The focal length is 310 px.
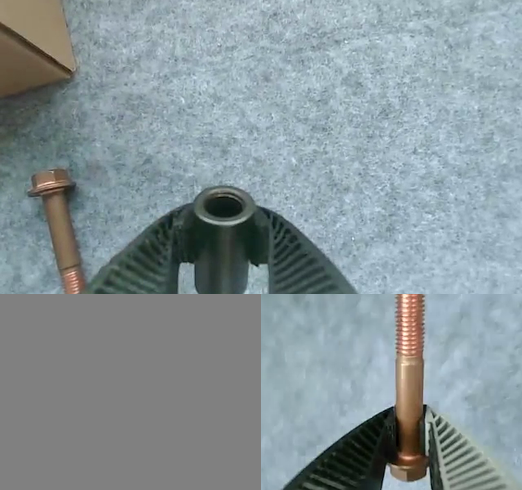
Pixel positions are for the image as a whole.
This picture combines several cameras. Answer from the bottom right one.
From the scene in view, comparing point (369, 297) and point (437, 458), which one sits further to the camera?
point (369, 297)

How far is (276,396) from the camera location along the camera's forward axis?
210 millimetres

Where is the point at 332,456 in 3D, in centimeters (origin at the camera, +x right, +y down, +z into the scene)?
(-1.8, 2.0, 10.1)

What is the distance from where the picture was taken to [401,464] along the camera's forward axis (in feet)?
0.39

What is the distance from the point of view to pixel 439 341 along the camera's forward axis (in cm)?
18.2

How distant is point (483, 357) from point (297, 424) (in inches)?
5.11

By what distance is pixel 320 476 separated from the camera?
93 mm

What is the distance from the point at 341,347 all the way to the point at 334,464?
10.4 cm

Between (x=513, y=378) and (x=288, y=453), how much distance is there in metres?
0.16

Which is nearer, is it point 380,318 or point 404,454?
point 404,454

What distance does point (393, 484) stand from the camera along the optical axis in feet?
0.78

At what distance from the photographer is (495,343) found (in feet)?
0.58

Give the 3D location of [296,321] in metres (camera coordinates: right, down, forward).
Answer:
(-0.055, -0.041, 0.185)

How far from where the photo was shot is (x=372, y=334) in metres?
0.18

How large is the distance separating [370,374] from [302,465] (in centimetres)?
9.0

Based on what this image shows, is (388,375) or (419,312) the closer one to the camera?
(419,312)

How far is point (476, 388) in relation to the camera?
0.19m

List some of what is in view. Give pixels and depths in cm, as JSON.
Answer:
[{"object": "copper bolt", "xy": [409, 347], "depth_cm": 11.1}]
